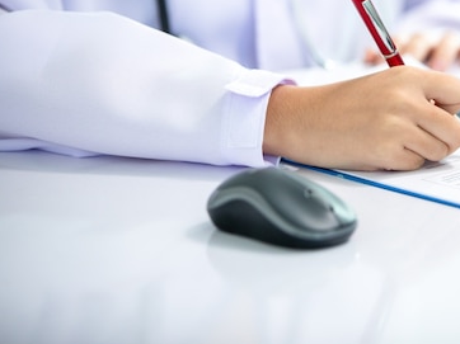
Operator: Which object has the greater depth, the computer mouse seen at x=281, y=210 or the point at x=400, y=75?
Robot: The point at x=400, y=75.
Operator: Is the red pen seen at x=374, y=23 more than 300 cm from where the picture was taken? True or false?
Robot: False.
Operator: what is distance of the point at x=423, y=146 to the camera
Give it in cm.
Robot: 103.3 cm.
